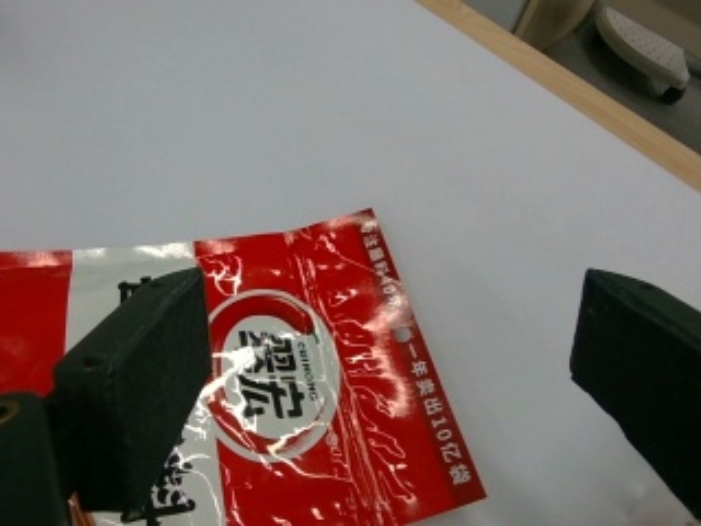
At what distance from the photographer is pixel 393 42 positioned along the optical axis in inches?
15.89

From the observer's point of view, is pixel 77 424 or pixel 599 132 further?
pixel 599 132

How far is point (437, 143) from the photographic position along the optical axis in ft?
1.116

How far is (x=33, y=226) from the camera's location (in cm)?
24.3

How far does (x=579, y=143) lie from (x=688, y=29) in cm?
110.7

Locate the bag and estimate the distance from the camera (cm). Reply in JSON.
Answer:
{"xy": [248, 373], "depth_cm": 21.7}

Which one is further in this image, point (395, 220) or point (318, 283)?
point (395, 220)

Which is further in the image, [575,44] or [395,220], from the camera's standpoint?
[575,44]

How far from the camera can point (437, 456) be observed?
198mm

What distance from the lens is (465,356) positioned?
0.248 metres

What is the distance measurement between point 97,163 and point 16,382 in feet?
0.459

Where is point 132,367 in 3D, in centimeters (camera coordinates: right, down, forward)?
(-3.2, 1.5, 6.9)

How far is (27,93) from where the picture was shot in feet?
0.969

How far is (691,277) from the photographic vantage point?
31.2cm

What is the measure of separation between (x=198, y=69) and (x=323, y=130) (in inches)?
4.06

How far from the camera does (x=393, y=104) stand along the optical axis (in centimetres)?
35.6

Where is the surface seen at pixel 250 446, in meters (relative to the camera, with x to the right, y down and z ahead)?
(-0.042, 0.077, 0.199)

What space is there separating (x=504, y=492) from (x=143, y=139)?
27.8 centimetres
